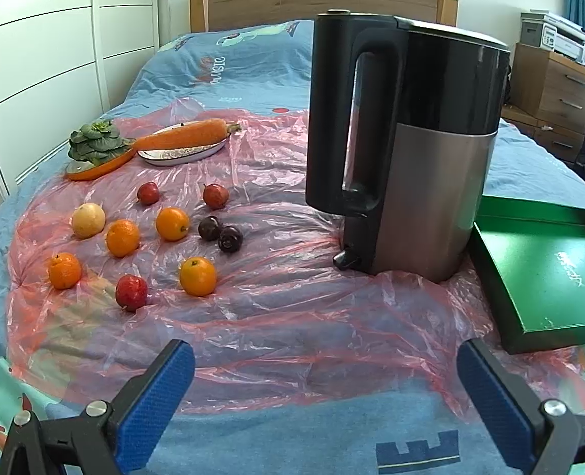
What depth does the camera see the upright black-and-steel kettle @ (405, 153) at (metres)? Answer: 0.221 metres
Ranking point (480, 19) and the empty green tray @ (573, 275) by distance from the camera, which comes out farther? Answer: point (480, 19)
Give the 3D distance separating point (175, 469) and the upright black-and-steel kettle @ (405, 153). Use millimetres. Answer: 282 millimetres
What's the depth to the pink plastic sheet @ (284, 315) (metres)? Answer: 0.253 metres
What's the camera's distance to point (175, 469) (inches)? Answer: 6.1 inches
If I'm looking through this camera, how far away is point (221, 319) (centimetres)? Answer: 25.7 centimetres
